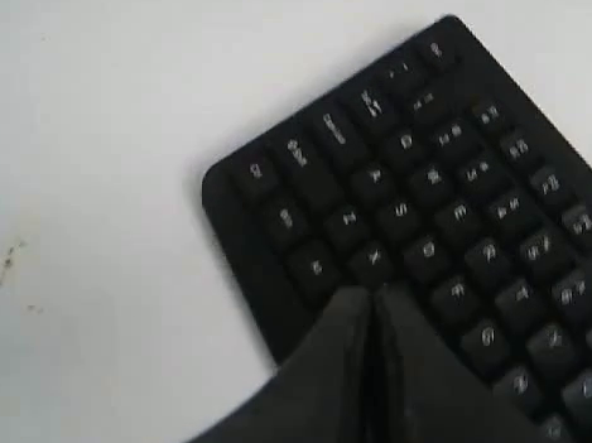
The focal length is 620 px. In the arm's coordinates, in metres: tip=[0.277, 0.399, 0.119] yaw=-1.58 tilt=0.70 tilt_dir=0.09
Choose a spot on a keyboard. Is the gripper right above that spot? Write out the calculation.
Keyboard: at (423, 176)
Spot straight below the gripper: (387, 388)
Offset right in the picture: about 0.015 m
Offset up in the picture: about 0.081 m
Picture right, in the arm's axes = (cos(yaw), sin(yaw)) = (cos(-1.58), sin(-1.58)) = (-0.009, -1.000)
Picture up, in the arm's axes = (-sin(yaw), cos(yaw)) = (1.000, -0.009)
Move = offset right * picture right + offset up * picture up = 0.015 * (-0.009, -1.000) + 0.081 * (1.000, -0.009) = (0.081, -0.016) m
New position = tip + move = (0.277, 0.399) + (0.081, -0.016) = (0.358, 0.383) m
Distance to move = sqrt(0.081^2 + (-0.016)^2) = 0.083 m
Lined up (within 0.02 m)? 0.083 >= 0.02, so no
